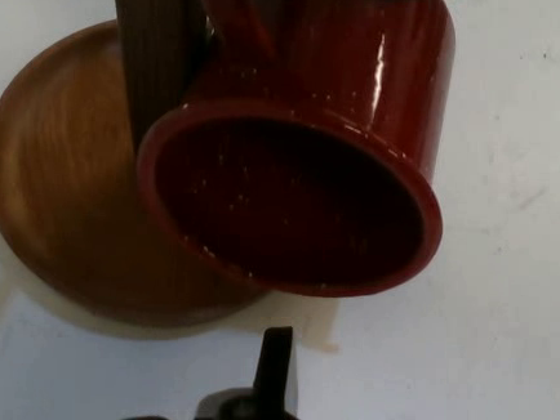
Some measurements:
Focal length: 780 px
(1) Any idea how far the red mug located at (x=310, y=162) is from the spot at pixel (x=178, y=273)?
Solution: 6.9 cm.
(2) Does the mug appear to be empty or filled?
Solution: The mug appears to be empty.
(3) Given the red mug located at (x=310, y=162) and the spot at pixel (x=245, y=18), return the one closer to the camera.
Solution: The spot at pixel (x=245, y=18).
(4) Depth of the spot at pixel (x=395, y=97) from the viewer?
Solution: 23.3 cm.
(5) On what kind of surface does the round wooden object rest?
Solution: A plain white surface.
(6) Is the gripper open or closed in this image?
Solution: It cannot be clearly determined.
